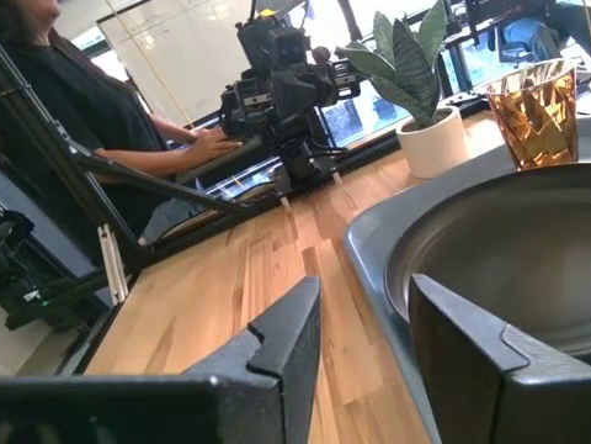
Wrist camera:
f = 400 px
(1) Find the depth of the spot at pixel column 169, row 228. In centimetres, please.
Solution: 87.4
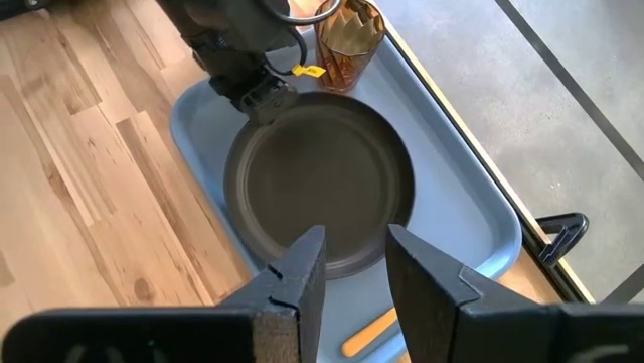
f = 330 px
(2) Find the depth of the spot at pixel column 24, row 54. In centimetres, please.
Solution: 46.0
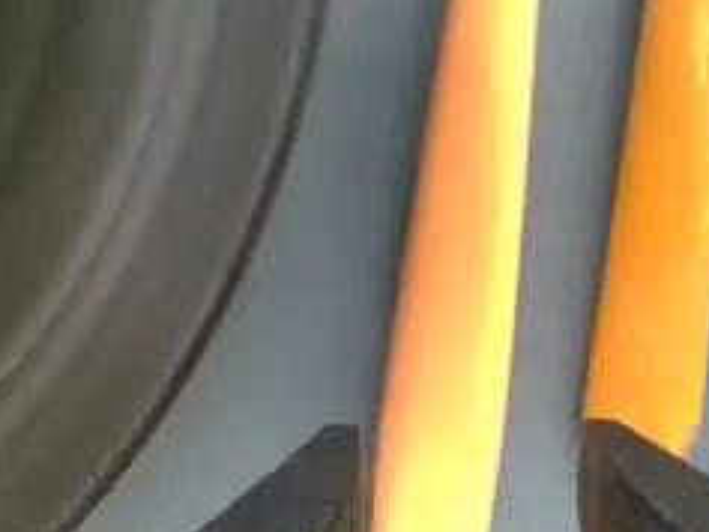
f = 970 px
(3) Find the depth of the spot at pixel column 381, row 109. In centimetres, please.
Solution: 14.6
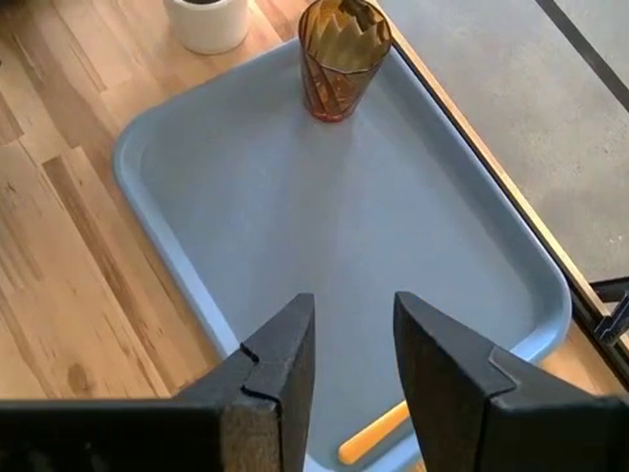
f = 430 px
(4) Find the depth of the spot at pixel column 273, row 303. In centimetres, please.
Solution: 44.7
